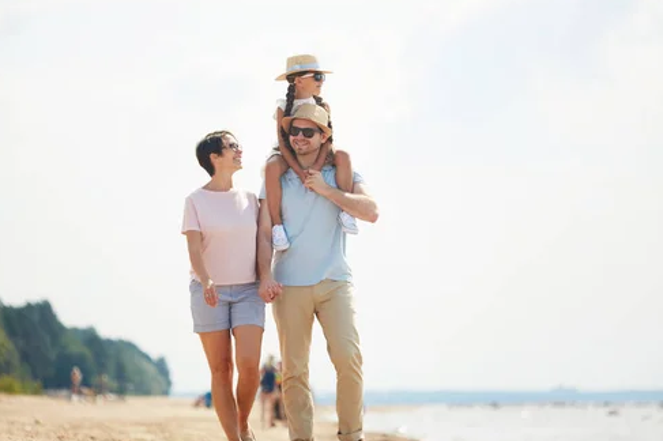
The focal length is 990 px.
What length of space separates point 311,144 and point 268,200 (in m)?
0.47

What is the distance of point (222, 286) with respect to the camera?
675 cm

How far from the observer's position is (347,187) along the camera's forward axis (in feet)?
21.7

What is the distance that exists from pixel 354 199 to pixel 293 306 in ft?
2.63

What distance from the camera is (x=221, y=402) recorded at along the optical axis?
6.86 meters

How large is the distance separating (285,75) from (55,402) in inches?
1055

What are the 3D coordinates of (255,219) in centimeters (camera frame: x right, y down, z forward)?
(-53, 0, 685)

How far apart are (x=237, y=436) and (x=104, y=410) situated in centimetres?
2178

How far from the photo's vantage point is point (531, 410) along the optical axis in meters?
70.2

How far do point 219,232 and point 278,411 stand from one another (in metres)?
17.4

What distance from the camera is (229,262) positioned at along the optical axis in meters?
6.72

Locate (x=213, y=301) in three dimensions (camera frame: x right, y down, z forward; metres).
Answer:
(-0.78, 0.53, 6.54)

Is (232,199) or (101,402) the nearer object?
(232,199)

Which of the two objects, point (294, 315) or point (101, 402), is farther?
point (101, 402)

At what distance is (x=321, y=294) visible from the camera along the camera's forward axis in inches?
252

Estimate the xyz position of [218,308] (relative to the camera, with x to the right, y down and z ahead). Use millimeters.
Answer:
(-767, 596, 6739)

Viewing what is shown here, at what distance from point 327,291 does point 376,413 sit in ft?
203

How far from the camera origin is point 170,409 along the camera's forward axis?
36.9 metres

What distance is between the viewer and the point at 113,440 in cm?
1233

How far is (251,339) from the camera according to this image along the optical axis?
6.66 meters
